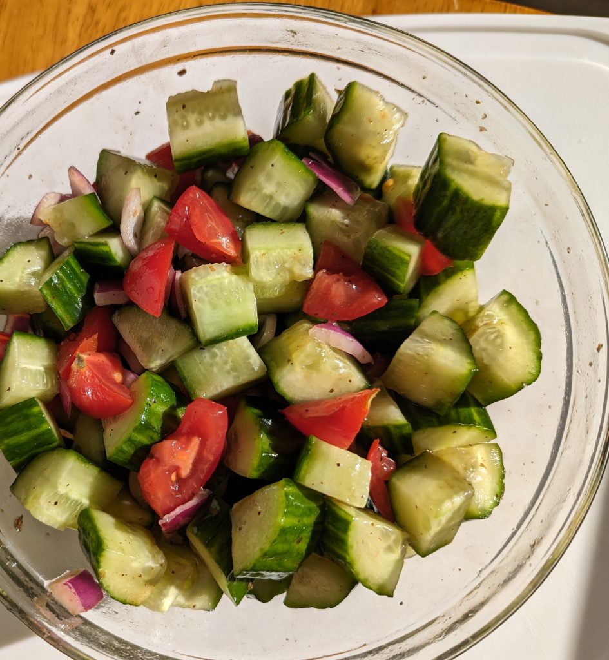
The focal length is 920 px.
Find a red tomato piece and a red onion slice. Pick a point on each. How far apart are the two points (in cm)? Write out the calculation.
Red tomato piece: at (184, 457), depth ≈ 27.4 cm
Red onion slice: at (132, 220), depth ≈ 29.2 cm
Difference in the image plane ≈ 7.5 cm
Depth difference = 29.2 - 27.4 = 1.8 cm
Straight-line distance = √(difference in the image plane² + depth difference²) = √(7.5² + 1.8²) = 7.7 cm
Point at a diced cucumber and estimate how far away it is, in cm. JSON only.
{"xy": [462, 197], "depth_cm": 27.0}
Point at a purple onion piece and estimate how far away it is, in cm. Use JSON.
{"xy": [340, 340], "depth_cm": 28.7}
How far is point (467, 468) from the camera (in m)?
0.287
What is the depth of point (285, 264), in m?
0.281
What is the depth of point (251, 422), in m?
0.277
